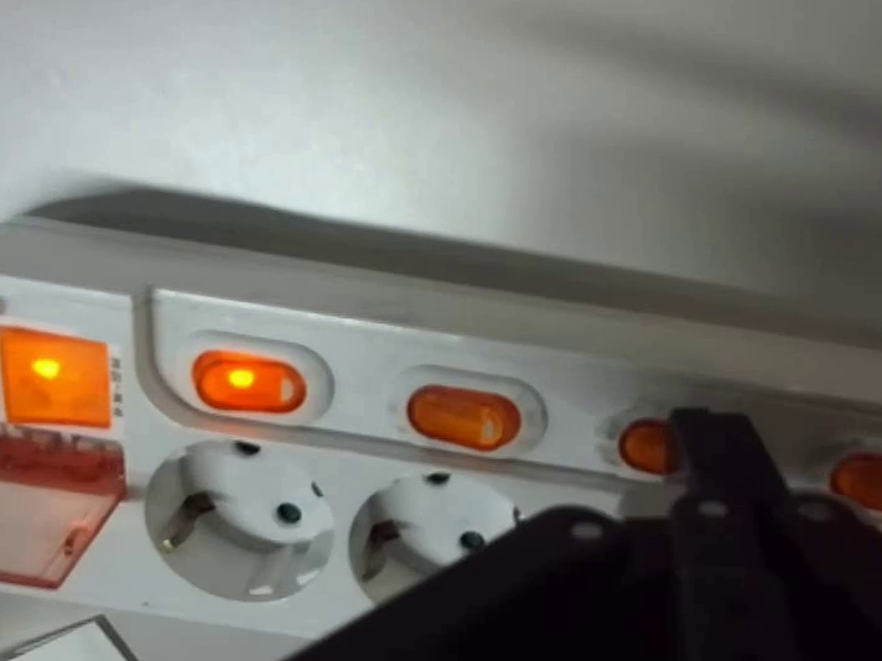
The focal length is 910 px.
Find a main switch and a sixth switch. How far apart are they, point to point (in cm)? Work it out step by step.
Main switch: pixel (55, 375), depth ≈ 18.0 cm
Sixth switch: pixel (247, 381), depth ≈ 17.7 cm
Offset across the image ≈ 3.9 cm
Depth offset = 18.0 - 17.7 = 0.3 cm
Total distance = sqrt(offset across the image^2 + depth offset^2) = sqrt(3.9^2 + 0.3^2) = 3.9 cm
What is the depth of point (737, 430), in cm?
15.8
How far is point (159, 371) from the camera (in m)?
0.178
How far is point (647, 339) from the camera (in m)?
0.184
